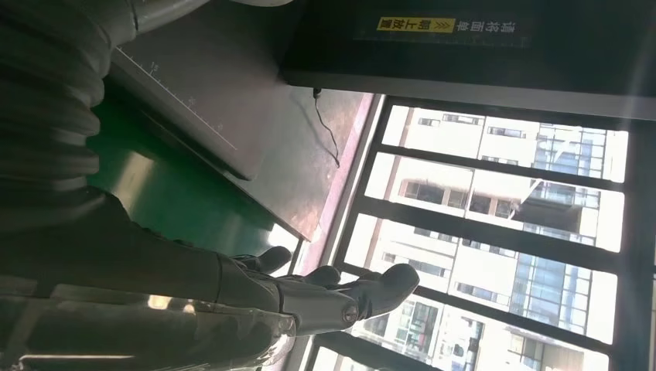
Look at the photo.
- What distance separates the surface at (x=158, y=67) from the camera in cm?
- ~27.7 cm
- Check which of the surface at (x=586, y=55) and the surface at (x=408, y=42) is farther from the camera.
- the surface at (x=408, y=42)
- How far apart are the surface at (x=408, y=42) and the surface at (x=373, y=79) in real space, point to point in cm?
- ~6.1 cm
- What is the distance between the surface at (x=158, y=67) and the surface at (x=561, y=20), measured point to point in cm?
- ~40.9 cm
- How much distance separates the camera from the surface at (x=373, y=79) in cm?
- ~40.5 cm
